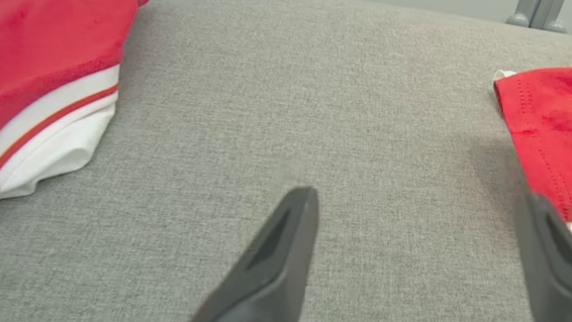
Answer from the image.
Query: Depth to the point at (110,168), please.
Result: Estimated at 27.3cm.
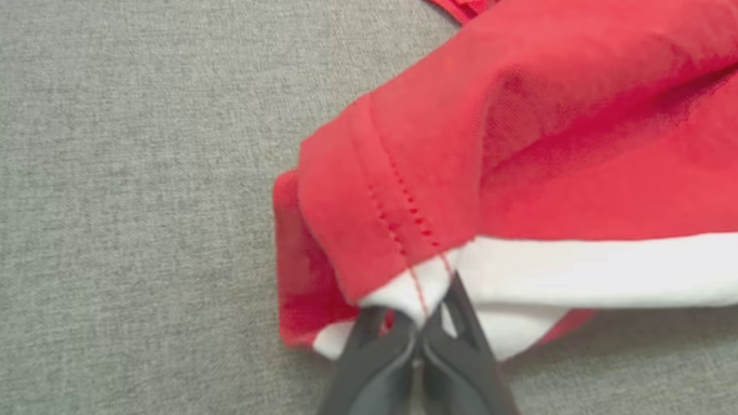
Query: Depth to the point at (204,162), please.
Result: Estimated at 16.2cm.
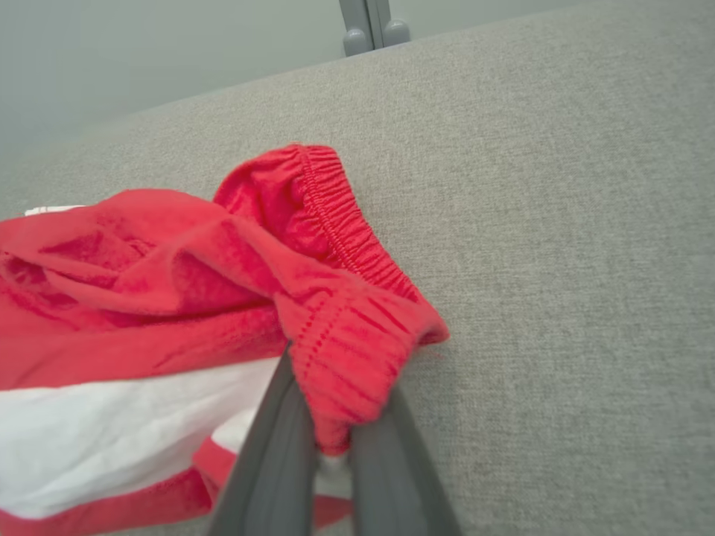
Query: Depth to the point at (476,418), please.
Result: Estimated at 13.3cm.
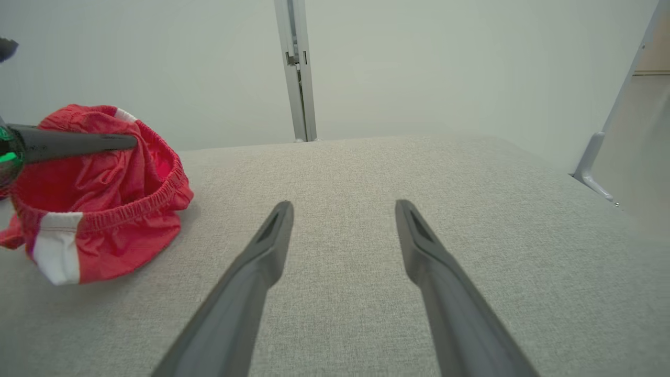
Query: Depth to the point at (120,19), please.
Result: Estimated at 66.8cm.
